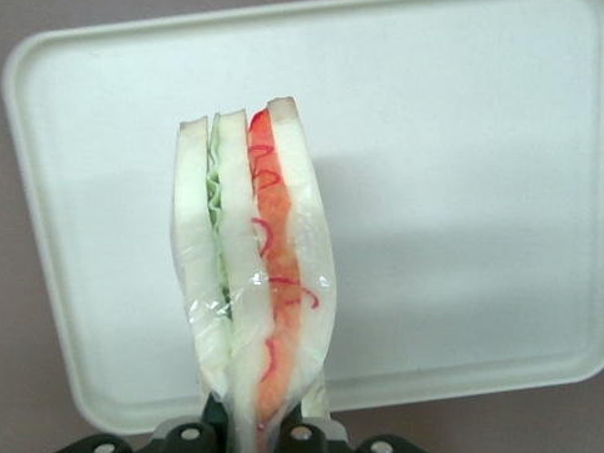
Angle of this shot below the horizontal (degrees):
80
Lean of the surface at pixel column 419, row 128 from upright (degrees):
90
